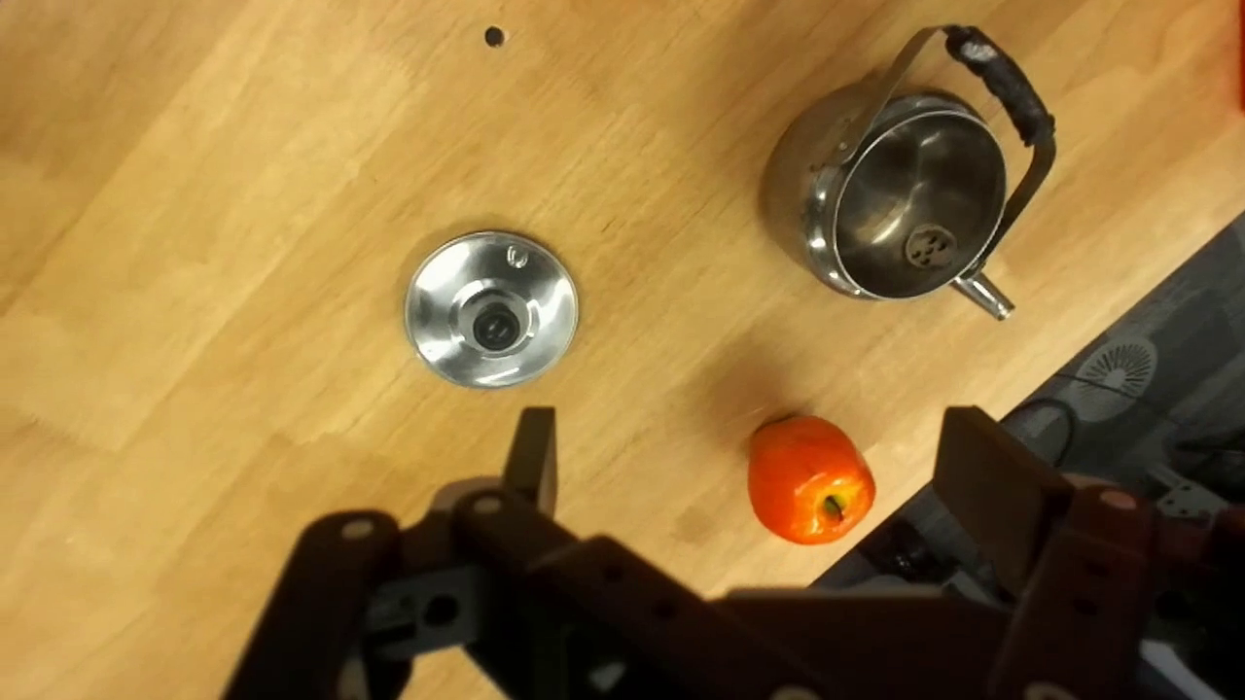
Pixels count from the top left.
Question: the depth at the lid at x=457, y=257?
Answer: approx. 0.376m

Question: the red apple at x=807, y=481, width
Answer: approx. 0.073m

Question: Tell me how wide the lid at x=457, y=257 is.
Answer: approx. 0.094m

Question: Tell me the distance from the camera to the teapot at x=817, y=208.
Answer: approx. 0.354m

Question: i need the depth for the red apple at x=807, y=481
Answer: approx. 0.420m

